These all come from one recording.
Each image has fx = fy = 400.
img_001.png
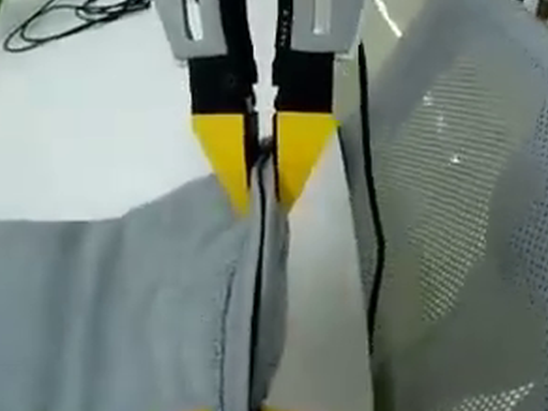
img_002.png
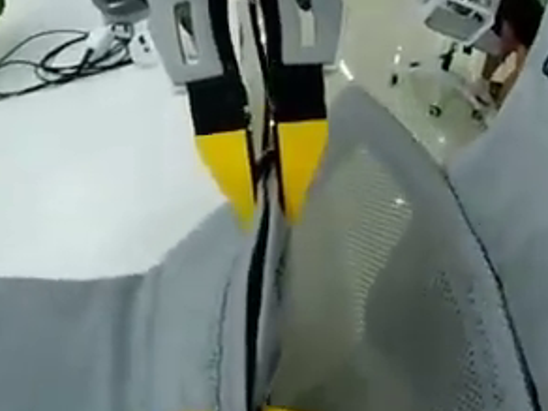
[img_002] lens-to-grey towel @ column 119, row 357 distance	10 in.
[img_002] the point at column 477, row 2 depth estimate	70 in.
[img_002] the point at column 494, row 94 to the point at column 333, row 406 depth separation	68 in.
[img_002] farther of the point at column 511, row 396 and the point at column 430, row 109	The point at column 430, row 109.
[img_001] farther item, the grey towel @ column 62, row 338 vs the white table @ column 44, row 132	The white table.
